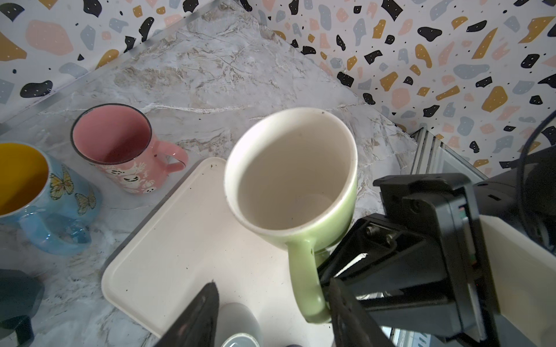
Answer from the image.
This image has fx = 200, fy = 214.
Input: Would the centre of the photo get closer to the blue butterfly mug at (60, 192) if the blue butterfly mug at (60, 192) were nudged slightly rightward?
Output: yes
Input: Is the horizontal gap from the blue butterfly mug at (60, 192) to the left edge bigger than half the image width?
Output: no
